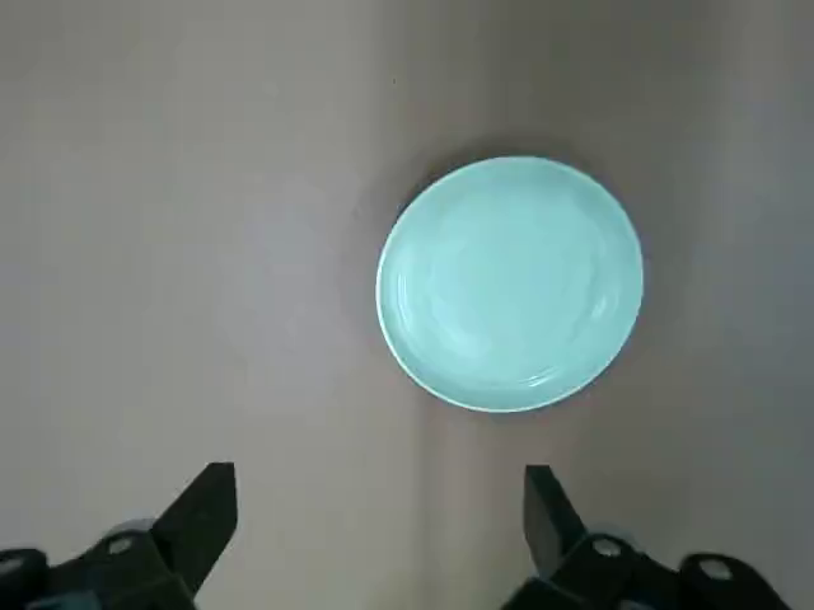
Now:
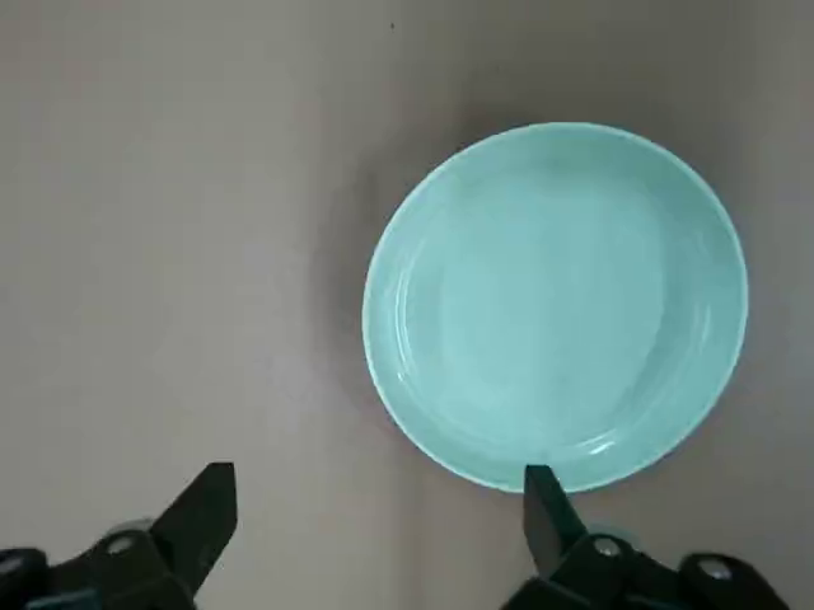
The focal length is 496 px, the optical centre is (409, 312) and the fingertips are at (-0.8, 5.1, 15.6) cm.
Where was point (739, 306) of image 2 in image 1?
[638, 281]
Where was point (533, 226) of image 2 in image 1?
[497, 227]
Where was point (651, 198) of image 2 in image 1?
[579, 208]
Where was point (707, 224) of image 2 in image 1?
[615, 226]
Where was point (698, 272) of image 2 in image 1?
[610, 259]
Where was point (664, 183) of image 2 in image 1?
[586, 198]
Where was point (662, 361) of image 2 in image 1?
[587, 318]
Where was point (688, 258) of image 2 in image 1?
[603, 249]
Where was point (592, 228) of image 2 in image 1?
[538, 228]
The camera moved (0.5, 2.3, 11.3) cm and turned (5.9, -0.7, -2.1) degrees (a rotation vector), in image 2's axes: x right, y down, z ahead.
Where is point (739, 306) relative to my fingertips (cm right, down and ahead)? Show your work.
In image 1: (638, 281)
Lens distortion: small
With the camera's turn undone = (638, 281) rotated by (-5.9, 0.7, 2.1) degrees = (645, 341)
Disparity in x = 645 - 739 = -94 px
Pixels from centre = 645 - 409 = 236 px
Depth = (focal length * move right - pixels from centre * move ahead) / disparity = (496 * 0.5 - 236 * 11.3) / (-94) = (248 - 2666.8) / (-94) = -2418.8 / (-94) = 25.7 cm
Right of the camera ~ 17.4 cm
Down from the camera ~ -0.3 cm
From the fingertips = (right, down, depth) - fingertips = (17.4, -0.3, 25.7) - (-0.8, 5.1, 15.6) = (18.2, -5.4, 10.1) cm
Between the fingers? no
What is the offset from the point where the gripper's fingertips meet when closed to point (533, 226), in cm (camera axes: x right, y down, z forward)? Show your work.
In image 1: (497, 227)
Lens distortion: small
With the camera's turn undone = (497, 227) rotated by (-5.9, 0.7, 2.1) degrees = (504, 282)
Disparity in y = 282 - 226 = 56 px
Pixels from centre = 282 - 312 = -30 px
Depth = (focal length * move down - pixels from centre * move ahead) / disparity = (496 * 2.3 - (-30) * 11.3) / 56 = (1140.8 - (-339)) / 56 = 1479.8 / 56 = 26.4 cm
Right of the camera = (x - centre x) * depth / focal length = (533 - 409) * 26.4 / 496 = 6.6 cm
Down from the camera = (y - centre y) * depth / focal length = (226 - 312) * 26.4 / 496 = -4.6 cm
From the fingertips = (right, down, depth) - fingertips = (6.6, -4.6, 26.4) - (-0.8, 5.1, 15.6) = (7.4, -9.7, 10.8) cm
Between the fingers? no
